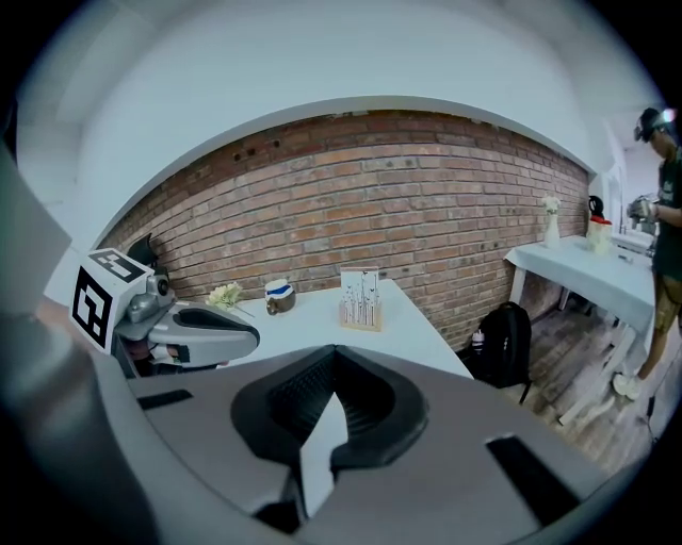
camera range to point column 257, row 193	61.6 cm
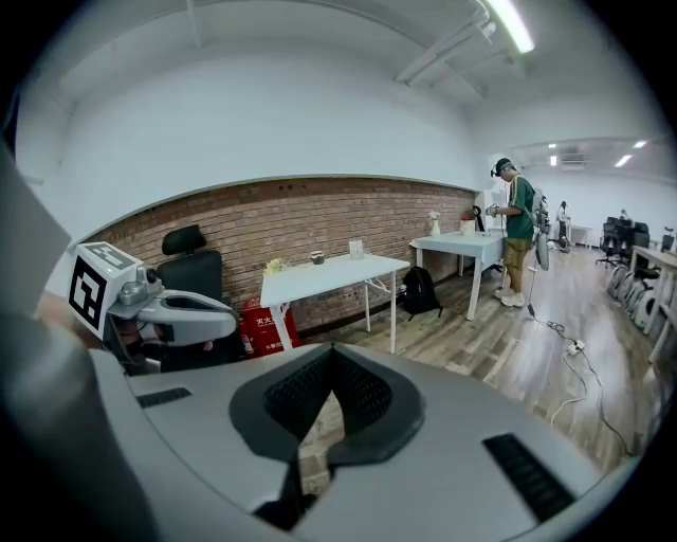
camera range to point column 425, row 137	147.8 cm
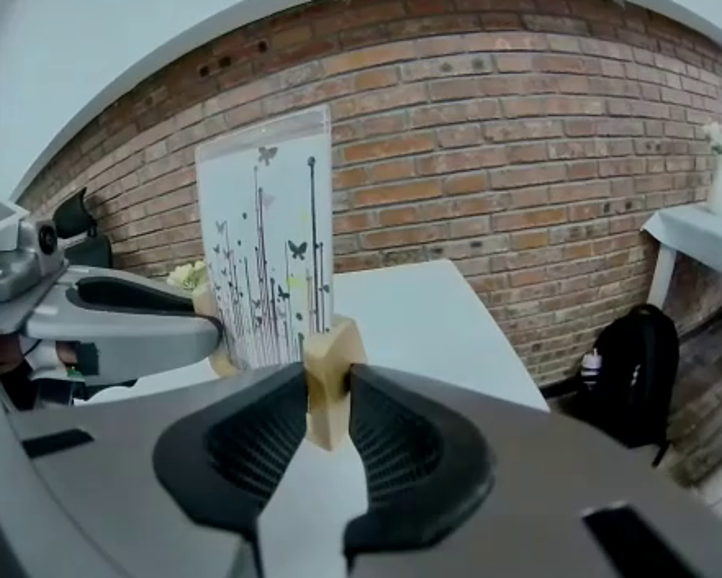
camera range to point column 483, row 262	67.2 cm
